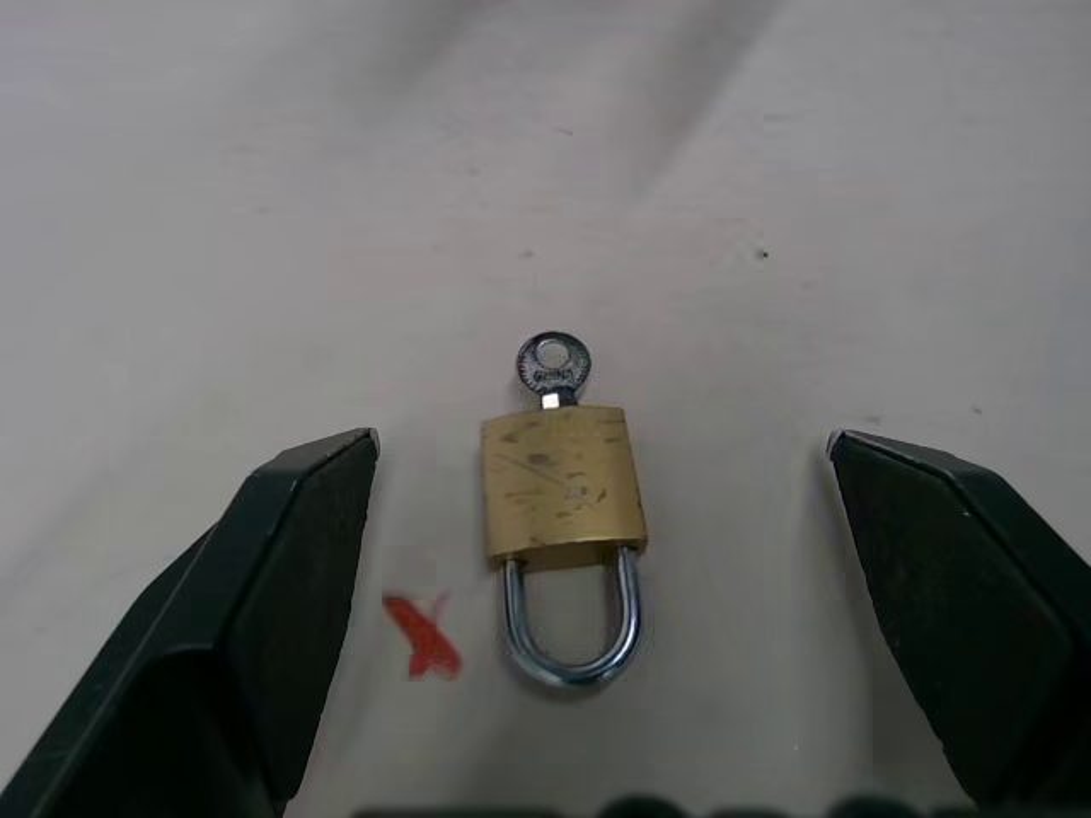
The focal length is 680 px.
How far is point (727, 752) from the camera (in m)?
0.083
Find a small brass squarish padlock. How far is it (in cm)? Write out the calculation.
Pixel: (563, 493)
Edges: (487, 515), (640, 504)
Size in pixels = sqrt((640 - 487)^2 + (515 - 504)^2) = 153 px
Real size ≈ 2.2 cm
Depth = focal length * real size / size in pixels = 680 * 2.2 / 153 = 9.8 cm
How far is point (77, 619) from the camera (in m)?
0.094
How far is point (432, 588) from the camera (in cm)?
9.6
